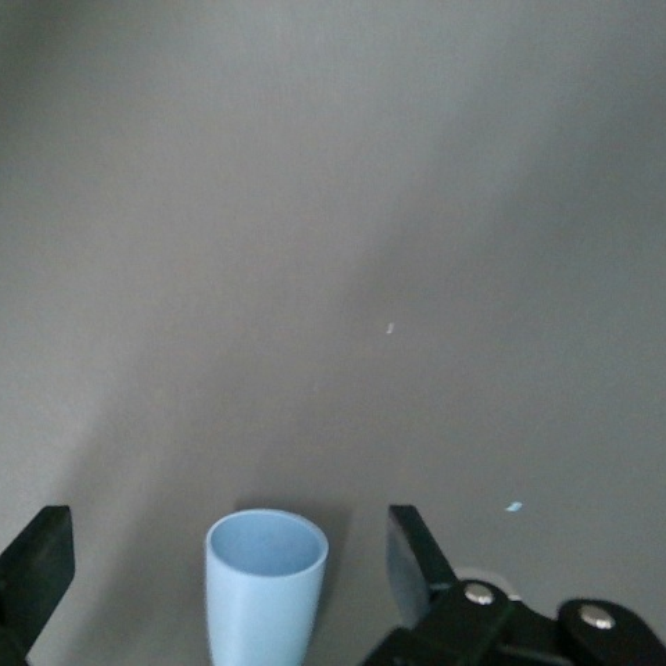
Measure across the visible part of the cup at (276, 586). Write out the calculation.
True span ≈ 7.4 cm
Edges: (204, 586), (322, 586)
Apparent span = 322 - 204 = 118 px
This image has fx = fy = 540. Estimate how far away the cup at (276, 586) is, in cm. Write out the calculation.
Depth = focal length × true span / apparent span = 540 × 7.4 / 118 = 33.9 cm
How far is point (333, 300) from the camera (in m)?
0.371
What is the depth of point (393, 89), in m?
0.357
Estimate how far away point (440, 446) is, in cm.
37.7
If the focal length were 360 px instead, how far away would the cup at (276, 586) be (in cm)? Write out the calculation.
Depth = focal length × true span / apparent span = 360 × 7.4 / 118 = 22.6 cm
